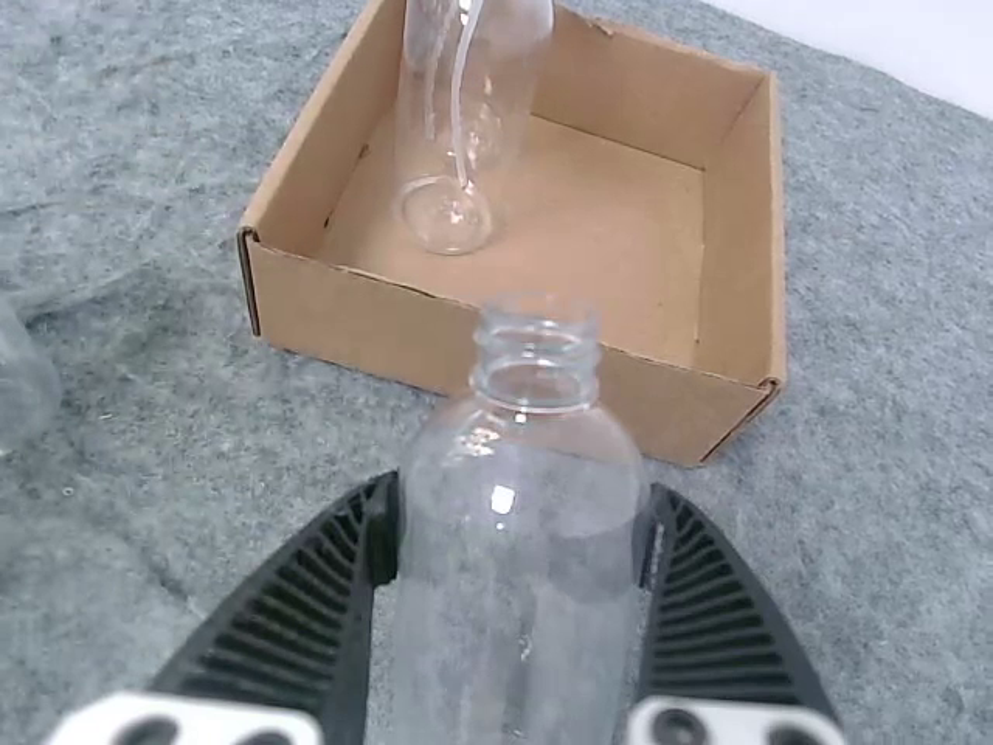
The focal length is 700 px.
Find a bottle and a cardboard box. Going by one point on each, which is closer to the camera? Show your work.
Bottle: pixel (525, 488), depth: about 12.0 cm
Cardboard box: pixel (646, 194), depth: about 30.7 cm
Comparison: 12.0 < 30.7
Answer: bottle
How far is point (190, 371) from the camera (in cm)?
22.0
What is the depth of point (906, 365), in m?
0.286
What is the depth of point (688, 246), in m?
0.295
